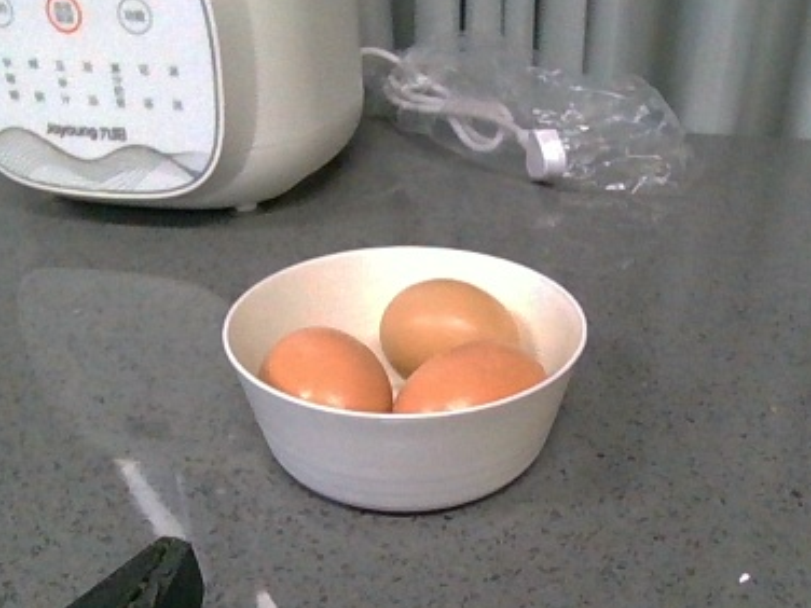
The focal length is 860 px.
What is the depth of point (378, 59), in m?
0.679
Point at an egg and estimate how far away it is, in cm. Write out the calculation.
Pixel: (315, 363)
Opposite edges: (268, 352), (389, 382)
Apparent span = sqrt((389 - 268)**2 + (382 - 352)**2) = 125 px
True span ~ 4.2 cm
Distance from the camera = focal length * true span / apparent span = 860 * 4.2 / 125 = 28.9 cm
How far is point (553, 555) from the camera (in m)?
0.259
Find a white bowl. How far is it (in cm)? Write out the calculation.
Pixel: (372, 460)
Opposite edges: (240, 378), (568, 378)
Apparent span = 568 - 240 = 328 px
True span ~ 9.8 cm
Distance from the camera = focal length * true span / apparent span = 860 * 9.8 / 328 = 25.7 cm
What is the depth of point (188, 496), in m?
0.280
